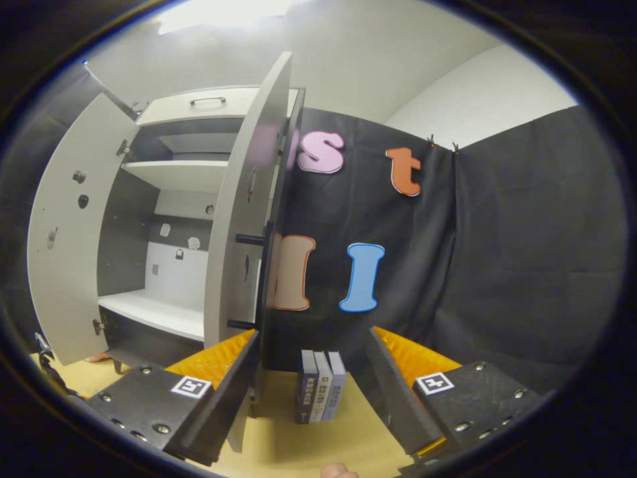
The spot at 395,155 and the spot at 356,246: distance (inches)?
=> My estimate is 20.7 in.
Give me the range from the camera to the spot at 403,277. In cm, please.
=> That's 82.5 cm.
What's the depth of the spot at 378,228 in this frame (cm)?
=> The camera is 83.4 cm from the spot at 378,228.
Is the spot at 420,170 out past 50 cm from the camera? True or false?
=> true
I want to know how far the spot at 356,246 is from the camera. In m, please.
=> 0.809 m, roughly.
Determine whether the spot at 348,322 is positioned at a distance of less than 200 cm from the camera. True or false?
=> true
